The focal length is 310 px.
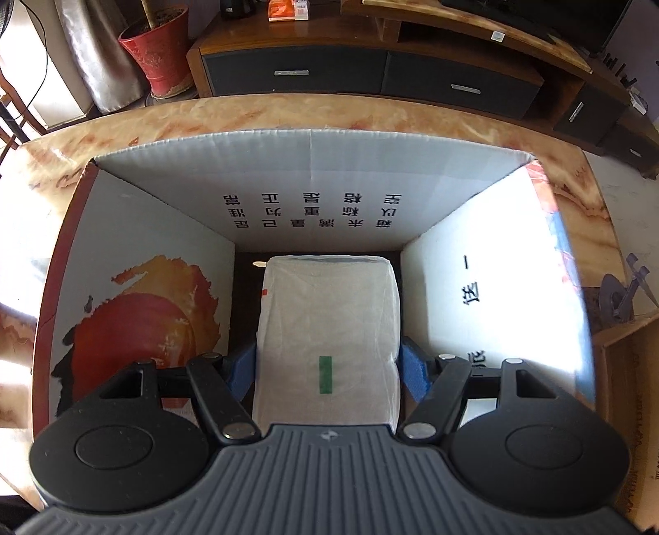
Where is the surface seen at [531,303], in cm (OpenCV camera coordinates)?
(7.6, 1.3, 9.8)

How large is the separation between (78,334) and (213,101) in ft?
1.47

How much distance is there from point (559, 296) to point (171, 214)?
0.544 ft

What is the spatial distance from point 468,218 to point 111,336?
0.17m

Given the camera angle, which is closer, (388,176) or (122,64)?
(388,176)

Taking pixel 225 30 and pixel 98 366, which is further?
pixel 225 30

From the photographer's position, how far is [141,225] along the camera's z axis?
0.12 metres

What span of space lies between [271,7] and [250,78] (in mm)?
276

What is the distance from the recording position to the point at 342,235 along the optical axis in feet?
0.51

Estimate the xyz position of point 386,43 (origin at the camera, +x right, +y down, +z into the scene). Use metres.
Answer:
(0.163, -0.663, 0.714)

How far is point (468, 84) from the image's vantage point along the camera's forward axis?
2.629 feet

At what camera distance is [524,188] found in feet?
0.34

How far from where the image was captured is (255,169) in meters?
0.10

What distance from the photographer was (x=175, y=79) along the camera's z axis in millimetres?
831

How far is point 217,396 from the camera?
71 millimetres

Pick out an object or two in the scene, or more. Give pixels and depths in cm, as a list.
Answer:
- white pack (328, 333): 13.2 cm

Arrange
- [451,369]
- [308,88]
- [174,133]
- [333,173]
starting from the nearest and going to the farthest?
[451,369], [333,173], [174,133], [308,88]

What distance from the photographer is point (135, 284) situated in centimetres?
11.6
